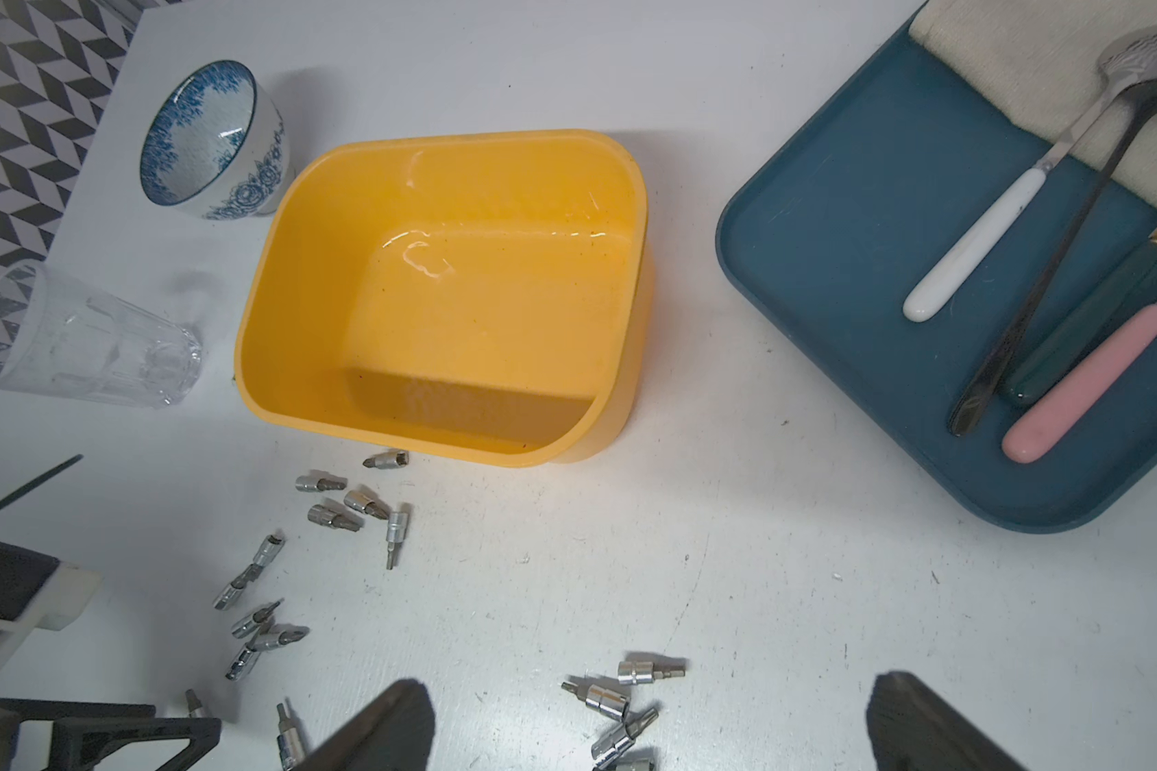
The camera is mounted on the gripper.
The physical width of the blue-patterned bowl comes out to one hundred eighteen millimetres.
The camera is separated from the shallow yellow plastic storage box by three hundred seven millimetres.
